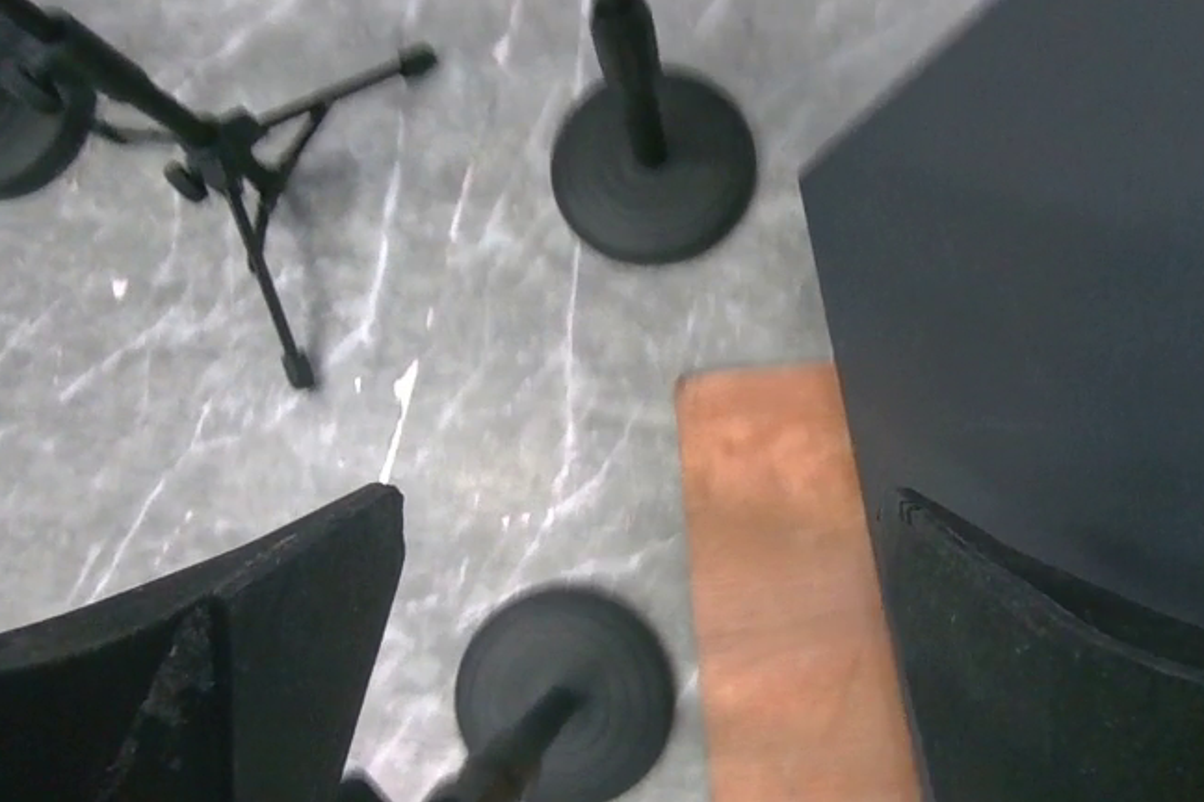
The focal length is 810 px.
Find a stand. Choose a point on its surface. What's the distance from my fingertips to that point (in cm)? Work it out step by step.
Where the fingertips would meet: pixel (635, 502), depth: about 14.9 cm
Stand: pixel (654, 145), depth: about 40.0 cm
Ahead = object depth - fingertip depth = 40.0 - 14.9 = 25.1 cm
Right of the fingertips: about 0.0 cm
Down from the fingertips: about -14.5 cm
Distance = sqrt(ahead^2 + right^2 + down^2) = sqrt(25.1^2 + 0.0^2 + (-14.5)^2) = 29.0 cm
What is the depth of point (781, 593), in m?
0.396
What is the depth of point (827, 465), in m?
0.401
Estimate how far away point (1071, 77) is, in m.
0.244
